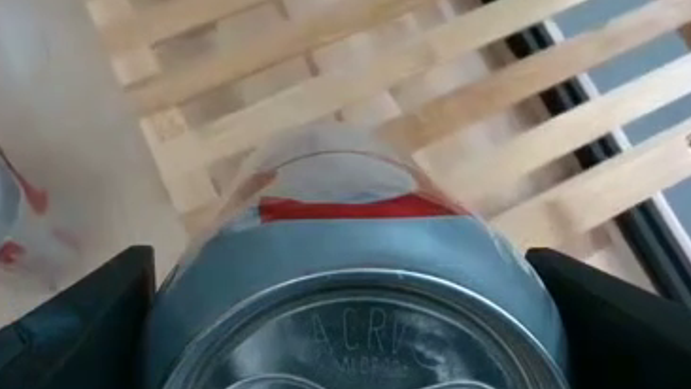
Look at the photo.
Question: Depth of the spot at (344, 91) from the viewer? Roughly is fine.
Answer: Roughly 0.24 meters

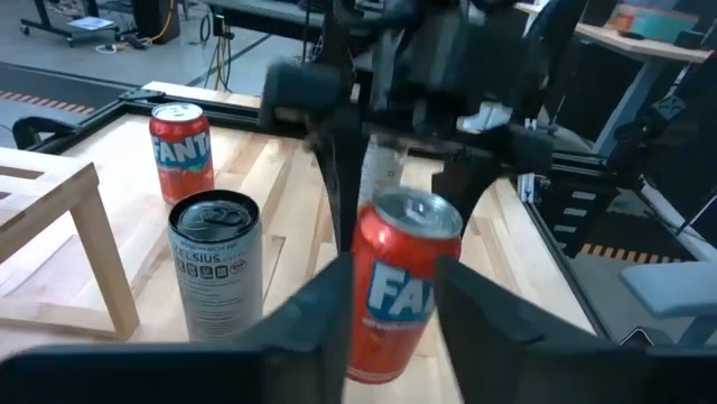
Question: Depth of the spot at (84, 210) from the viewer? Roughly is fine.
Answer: Roughly 0.24 meters

